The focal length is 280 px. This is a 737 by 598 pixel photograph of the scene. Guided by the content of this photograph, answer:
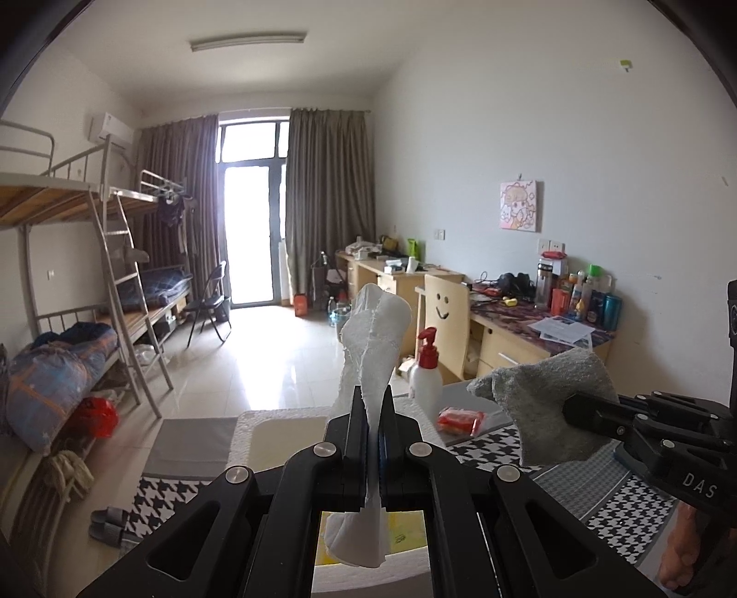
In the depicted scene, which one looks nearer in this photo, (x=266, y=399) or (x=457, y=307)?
(x=457, y=307)

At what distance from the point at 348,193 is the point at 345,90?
1602mm

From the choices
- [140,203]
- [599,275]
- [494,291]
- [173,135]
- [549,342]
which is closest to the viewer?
[549,342]

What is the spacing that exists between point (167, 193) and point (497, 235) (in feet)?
9.726

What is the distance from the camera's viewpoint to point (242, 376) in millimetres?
2028

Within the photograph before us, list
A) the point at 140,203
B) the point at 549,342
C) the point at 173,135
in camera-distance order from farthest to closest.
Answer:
the point at 173,135 → the point at 140,203 → the point at 549,342

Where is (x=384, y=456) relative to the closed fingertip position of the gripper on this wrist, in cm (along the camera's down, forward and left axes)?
(0.6, -5.1, -0.4)

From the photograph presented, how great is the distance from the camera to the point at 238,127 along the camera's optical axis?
2906 millimetres

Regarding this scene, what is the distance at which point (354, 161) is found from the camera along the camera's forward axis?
3.424 m

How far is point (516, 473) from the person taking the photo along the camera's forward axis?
0.065m

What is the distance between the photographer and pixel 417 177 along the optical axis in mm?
2494

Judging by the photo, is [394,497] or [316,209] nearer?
[394,497]

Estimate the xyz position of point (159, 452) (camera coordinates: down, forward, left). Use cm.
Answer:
(22.5, 34.4, 36.0)

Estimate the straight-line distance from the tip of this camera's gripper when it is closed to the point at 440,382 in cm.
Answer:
26.4

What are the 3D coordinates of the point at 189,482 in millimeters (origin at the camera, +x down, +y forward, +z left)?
(240, 305, 267)

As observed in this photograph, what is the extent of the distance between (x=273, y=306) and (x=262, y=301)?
184 mm

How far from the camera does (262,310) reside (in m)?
3.582

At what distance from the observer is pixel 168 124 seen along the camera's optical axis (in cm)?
238.0

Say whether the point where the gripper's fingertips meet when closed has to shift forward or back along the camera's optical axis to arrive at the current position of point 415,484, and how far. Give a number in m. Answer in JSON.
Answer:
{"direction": "back", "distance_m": 0.061}

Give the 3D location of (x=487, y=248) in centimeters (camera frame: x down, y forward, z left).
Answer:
(-48.3, 175.0, -78.3)

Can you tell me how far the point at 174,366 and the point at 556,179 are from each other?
307.9cm

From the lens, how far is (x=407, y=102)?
2.375m

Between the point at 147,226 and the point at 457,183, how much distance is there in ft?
12.221

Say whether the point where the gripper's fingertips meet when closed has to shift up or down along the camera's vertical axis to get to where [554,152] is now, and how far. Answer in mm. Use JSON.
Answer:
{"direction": "up", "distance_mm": 924}

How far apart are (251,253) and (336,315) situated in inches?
68.82

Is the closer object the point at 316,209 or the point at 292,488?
the point at 292,488

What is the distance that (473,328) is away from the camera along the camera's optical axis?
46.53 inches
